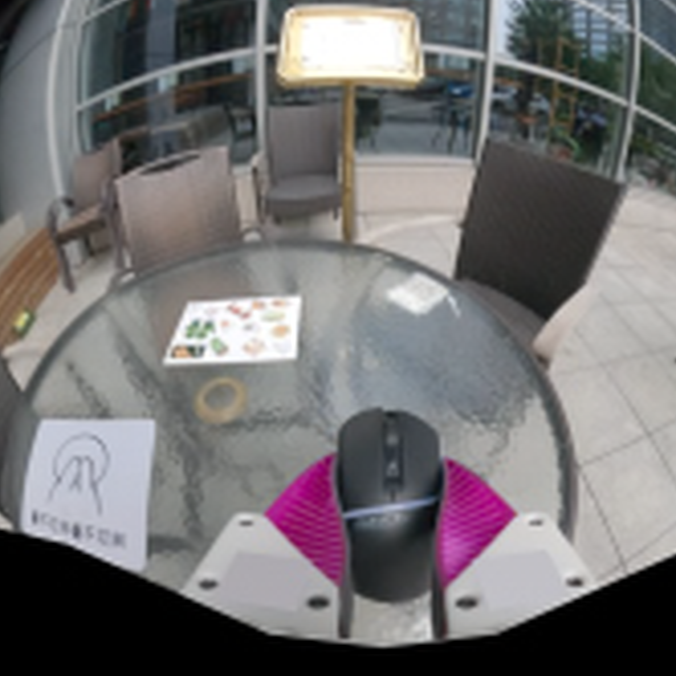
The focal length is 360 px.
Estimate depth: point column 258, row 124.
2.32 m
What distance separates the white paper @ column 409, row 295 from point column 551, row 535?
0.56 m
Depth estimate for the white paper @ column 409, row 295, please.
0.62 m
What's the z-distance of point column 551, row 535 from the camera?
0.08 m
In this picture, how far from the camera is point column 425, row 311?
0.58 m
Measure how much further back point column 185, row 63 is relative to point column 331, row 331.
1.42 m
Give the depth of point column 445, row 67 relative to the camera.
2.19 m
